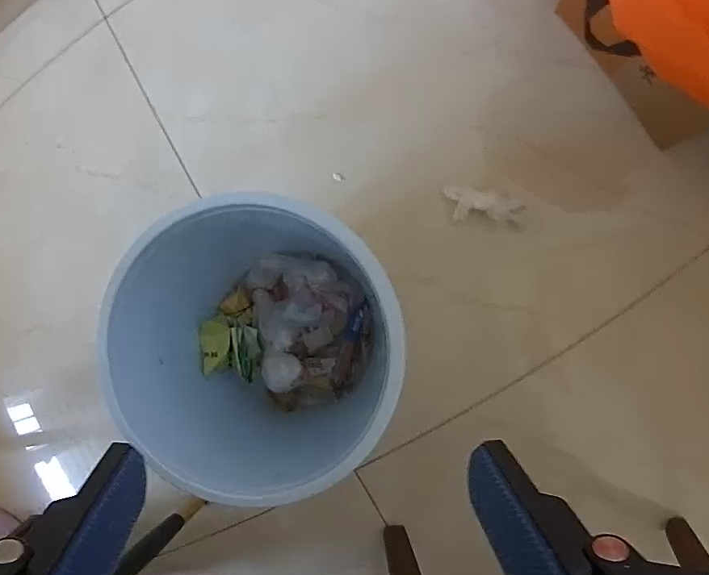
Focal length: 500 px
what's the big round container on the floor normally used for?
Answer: it's normally used for throwing away trash.
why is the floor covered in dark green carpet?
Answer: it's not carpet, it's pale, shiny tiles.
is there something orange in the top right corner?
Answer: yes, there's something bright orange in the top right corner.
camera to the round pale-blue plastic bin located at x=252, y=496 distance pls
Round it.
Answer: 33 cm
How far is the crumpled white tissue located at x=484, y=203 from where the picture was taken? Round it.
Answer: 57 cm
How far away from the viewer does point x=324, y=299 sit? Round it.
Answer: 53 cm
